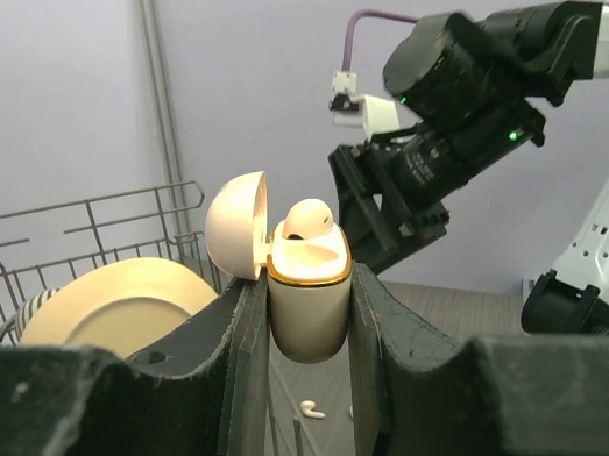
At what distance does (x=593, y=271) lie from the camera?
45.2 cm

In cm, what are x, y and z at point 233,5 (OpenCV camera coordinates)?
(-13.2, -41.5, 83.9)

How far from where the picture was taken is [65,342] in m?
0.407

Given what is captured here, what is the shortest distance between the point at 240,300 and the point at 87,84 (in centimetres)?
84.8

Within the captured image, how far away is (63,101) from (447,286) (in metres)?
0.754

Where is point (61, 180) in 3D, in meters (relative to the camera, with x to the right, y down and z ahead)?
(-0.415, -0.081, 0.788)

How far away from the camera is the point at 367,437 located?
8.3 centimetres

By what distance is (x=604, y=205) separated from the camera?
0.465 m

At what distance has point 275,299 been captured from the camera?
11.9 centimetres

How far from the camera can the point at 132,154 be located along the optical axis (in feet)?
3.026

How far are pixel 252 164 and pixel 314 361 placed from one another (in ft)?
2.742

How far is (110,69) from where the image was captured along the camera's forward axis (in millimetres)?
856

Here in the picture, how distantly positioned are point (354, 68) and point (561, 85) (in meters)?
0.517

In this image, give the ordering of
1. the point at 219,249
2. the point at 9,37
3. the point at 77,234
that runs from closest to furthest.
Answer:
the point at 219,249 → the point at 9,37 → the point at 77,234

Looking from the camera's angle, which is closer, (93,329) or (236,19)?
(93,329)

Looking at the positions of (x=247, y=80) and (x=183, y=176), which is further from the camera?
(x=183, y=176)

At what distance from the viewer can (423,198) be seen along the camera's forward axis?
37.6 centimetres

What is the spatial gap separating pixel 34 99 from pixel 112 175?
195mm

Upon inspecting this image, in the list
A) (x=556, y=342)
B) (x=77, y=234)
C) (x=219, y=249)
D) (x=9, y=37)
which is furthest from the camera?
(x=77, y=234)

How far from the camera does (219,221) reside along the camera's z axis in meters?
0.116

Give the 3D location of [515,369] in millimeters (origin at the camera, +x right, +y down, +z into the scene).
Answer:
(15, 10, 33)

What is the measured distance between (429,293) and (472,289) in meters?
0.102

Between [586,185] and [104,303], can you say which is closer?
[104,303]
